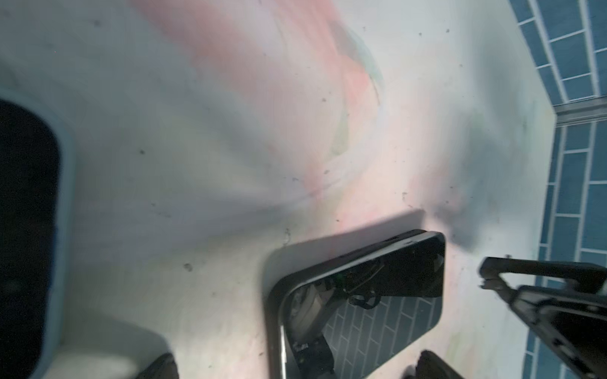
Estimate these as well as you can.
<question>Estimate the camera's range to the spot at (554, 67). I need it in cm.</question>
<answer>Roughly 47.2 cm</answer>
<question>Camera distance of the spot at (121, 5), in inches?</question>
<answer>Roughly 3.4 in</answer>
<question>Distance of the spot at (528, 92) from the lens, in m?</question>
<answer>Roughly 0.396 m</answer>
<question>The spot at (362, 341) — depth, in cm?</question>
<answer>Roughly 13.9 cm</answer>
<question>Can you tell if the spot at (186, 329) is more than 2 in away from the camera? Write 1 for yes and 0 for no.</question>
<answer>1</answer>
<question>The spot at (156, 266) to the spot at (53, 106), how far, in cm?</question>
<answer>Roughly 5.4 cm</answer>
